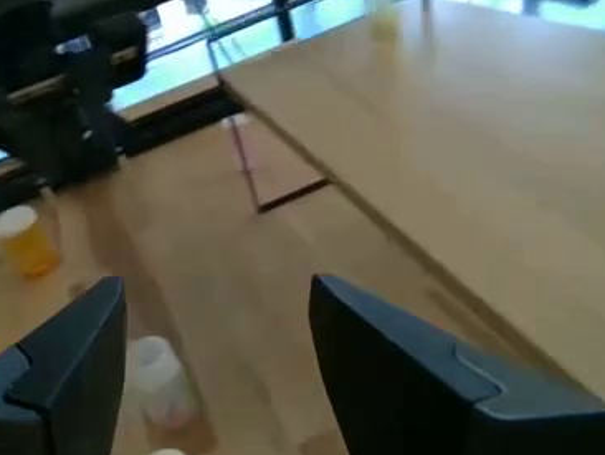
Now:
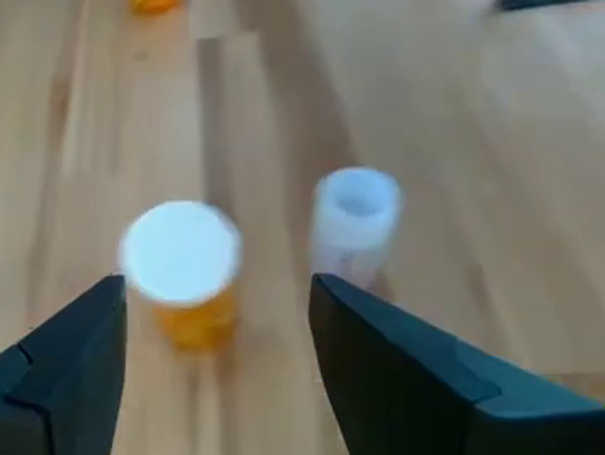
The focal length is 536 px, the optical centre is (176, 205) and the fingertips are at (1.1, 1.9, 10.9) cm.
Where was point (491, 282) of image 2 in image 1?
[272, 392]
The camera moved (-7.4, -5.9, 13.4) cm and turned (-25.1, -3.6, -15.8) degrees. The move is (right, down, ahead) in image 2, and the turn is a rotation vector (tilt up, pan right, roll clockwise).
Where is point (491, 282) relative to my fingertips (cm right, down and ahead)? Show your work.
In image 1: (272, 392)
Lens distortion: small
Without the rotation = (272, 392) rotated by (25.1, 3.6, 15.8) degrees = (280, 176)
Disparity in x = 280 - 491 = -211 px
Pixels from centre = 280 - 176 = 104 px
Depth = (focal length * move right - pixels from centre * move ahead) / disparity = (536 * (-7.4) - 104 * 13.4) / (-211) = (-3966.4 - 1393.6) / (-211) = -5360 / (-211) = 25.4 cm
Right of the camera ≈ 15.1 cm
Down from the camera ≈ 3.7 cm
Offset = (right, down, depth) - fingertips = (15.1, 3.7, 25.4) - (1.1, 1.9, 10.9) = (14.0, 1.8, 14.5) cm
Is that point where the fingertips would close? no
